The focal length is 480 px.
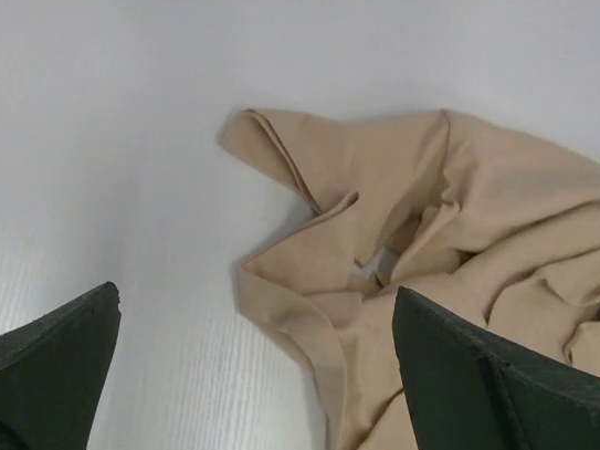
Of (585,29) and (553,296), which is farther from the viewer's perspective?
(585,29)

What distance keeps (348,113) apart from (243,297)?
0.165 meters

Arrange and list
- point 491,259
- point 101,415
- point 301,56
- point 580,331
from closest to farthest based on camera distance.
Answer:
point 101,415 → point 301,56 → point 491,259 → point 580,331

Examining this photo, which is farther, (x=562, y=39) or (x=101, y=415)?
(x=562, y=39)

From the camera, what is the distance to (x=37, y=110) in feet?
0.912

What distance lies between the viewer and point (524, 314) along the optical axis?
1.390 feet

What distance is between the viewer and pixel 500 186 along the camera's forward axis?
0.425 meters

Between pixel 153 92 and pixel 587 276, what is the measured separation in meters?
0.392

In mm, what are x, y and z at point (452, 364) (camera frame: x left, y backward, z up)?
(-33, -106, -30)

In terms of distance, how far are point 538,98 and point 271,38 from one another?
274 millimetres

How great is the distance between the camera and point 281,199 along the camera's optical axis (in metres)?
0.342

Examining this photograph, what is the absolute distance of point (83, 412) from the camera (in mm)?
113

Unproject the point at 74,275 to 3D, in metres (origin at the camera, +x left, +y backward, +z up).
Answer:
(0.136, -0.275, -0.031)

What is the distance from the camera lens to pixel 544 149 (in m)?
0.461

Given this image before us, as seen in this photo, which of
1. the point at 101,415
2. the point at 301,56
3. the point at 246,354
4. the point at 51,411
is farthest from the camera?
the point at 301,56

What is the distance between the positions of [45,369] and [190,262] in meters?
0.216

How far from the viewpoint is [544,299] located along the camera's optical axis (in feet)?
1.428

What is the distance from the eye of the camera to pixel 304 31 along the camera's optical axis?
1.211 ft

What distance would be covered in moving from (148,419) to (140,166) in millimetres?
159

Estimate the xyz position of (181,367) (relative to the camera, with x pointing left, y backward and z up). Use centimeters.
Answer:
(7.6, -29.5, -9.1)

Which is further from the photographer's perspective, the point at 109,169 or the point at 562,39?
the point at 562,39

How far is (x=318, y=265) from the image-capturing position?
34.3cm

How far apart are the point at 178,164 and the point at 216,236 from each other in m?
0.054
